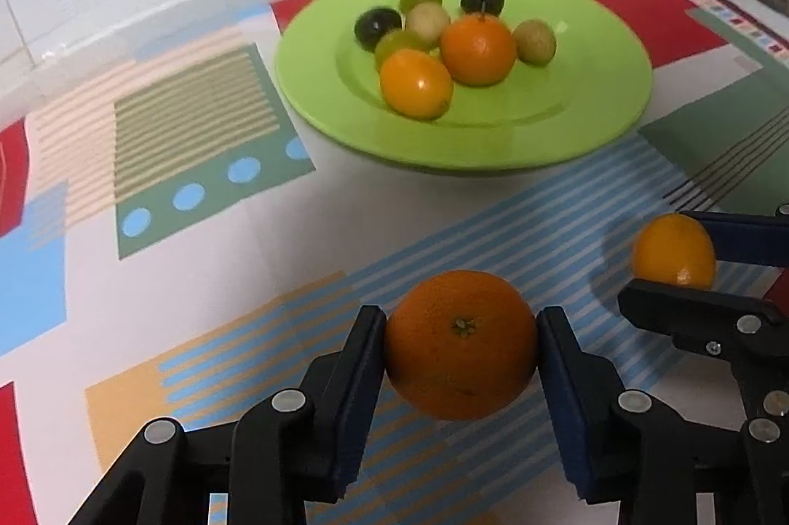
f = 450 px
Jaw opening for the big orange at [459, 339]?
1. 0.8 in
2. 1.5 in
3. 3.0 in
2
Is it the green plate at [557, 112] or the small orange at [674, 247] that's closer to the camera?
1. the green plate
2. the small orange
2
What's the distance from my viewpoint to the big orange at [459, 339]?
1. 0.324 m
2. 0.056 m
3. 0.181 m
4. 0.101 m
4
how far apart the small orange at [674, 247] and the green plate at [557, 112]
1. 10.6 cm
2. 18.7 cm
1
